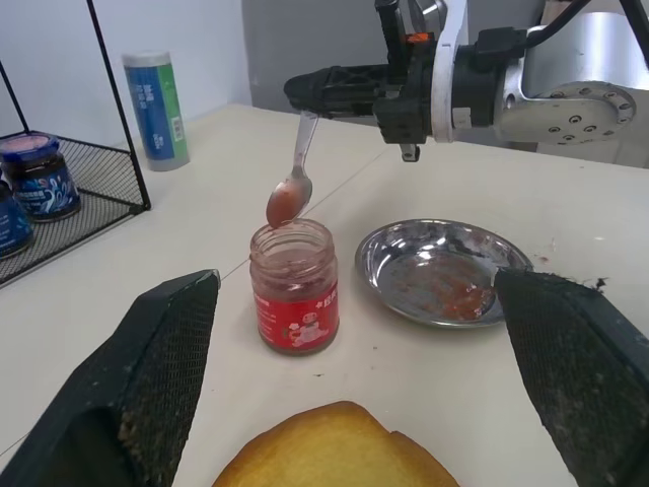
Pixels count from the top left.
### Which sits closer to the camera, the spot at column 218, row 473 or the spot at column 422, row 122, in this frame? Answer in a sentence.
The spot at column 218, row 473 sits closer.

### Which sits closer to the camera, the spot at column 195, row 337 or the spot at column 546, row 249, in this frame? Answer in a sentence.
The spot at column 195, row 337 sits closer.

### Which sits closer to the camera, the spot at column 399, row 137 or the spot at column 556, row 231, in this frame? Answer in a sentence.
The spot at column 399, row 137 sits closer.

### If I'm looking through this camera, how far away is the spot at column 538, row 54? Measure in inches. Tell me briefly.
8.4 in from the camera.

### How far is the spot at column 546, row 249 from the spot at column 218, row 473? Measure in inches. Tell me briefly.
About 13.6 in apart.

